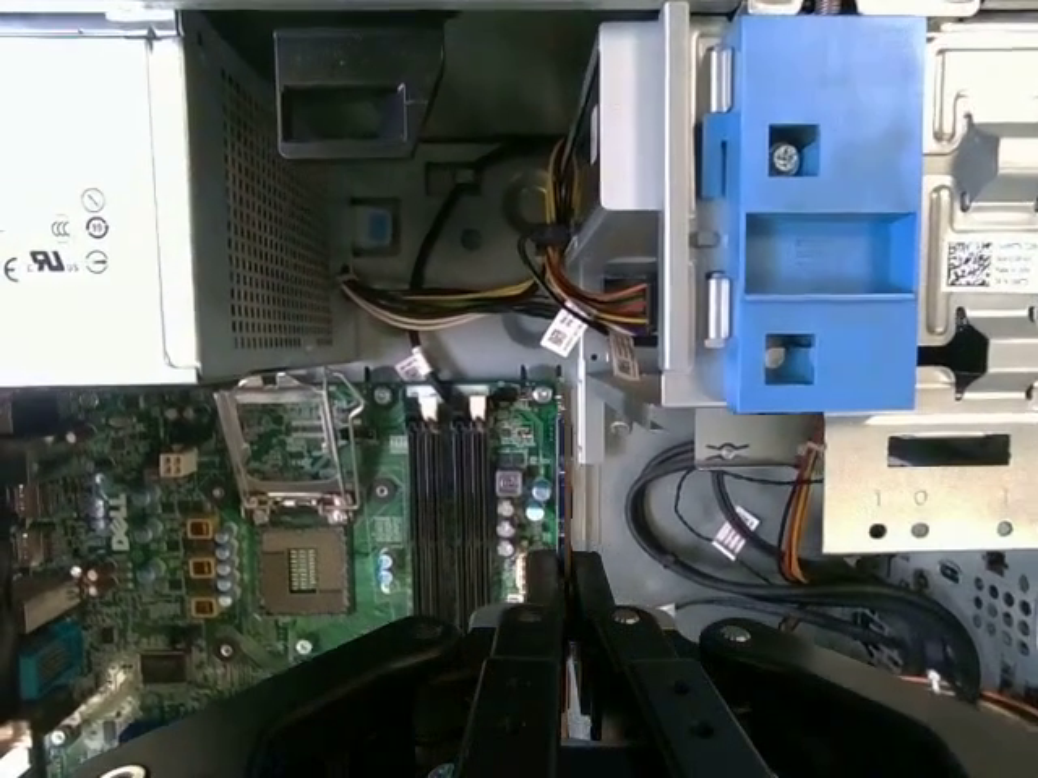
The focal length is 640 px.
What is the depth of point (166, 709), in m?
0.301
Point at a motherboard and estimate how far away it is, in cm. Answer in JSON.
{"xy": [214, 538], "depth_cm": 29.0}
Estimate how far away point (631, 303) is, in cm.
26.7
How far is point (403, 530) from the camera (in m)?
0.296
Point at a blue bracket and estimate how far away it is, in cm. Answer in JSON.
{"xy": [813, 161], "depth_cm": 13.5}
